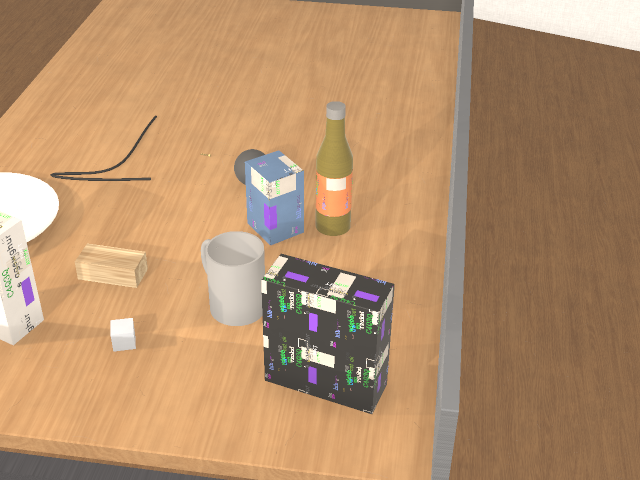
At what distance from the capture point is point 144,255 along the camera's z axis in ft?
4.77

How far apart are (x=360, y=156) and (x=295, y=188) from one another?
11.73 inches

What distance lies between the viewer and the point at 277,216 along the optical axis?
4.940 feet

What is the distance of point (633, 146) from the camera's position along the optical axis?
3.51 metres

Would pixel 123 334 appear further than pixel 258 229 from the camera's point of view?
No

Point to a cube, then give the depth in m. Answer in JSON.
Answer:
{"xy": [122, 334], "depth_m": 1.311}

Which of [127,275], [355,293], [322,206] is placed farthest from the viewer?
[322,206]

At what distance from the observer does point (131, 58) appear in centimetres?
208.5

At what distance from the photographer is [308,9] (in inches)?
91.21

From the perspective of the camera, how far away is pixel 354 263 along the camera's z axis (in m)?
1.50

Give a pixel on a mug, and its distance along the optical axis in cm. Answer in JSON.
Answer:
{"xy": [234, 282], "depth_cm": 132.3}

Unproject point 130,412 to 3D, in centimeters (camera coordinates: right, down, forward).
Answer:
(-25.3, 23.1, 123.4)

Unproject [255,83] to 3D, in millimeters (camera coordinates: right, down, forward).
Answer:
(-139, -338, 1994)

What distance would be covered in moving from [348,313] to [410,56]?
3.617 feet

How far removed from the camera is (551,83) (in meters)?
3.91

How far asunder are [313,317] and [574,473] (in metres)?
1.34

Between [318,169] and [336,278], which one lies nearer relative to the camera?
[336,278]

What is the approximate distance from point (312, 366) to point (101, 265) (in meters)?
0.41

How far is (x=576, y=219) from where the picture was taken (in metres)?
3.12
